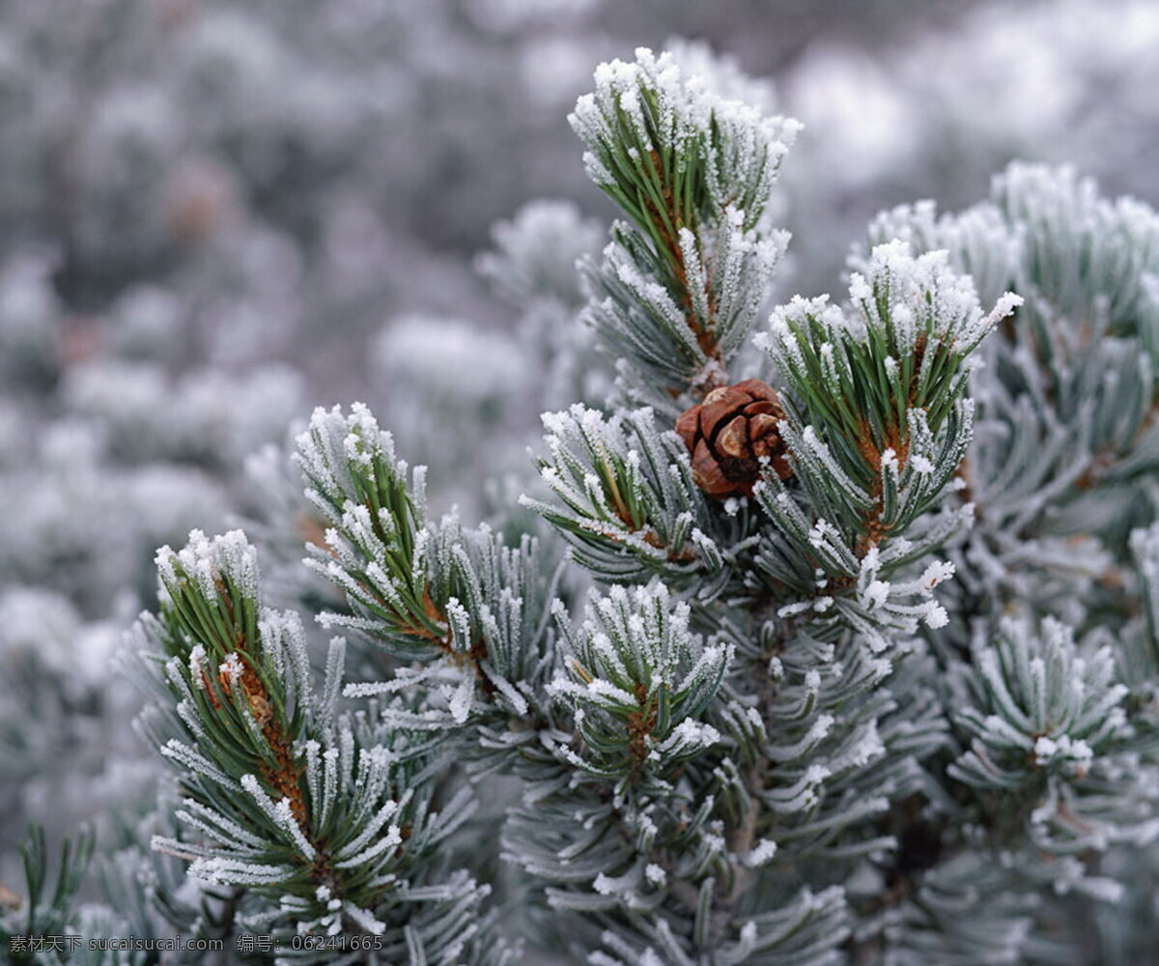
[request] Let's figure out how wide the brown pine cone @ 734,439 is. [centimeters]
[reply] 3.5 cm
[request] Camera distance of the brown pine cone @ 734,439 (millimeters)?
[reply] 447 mm
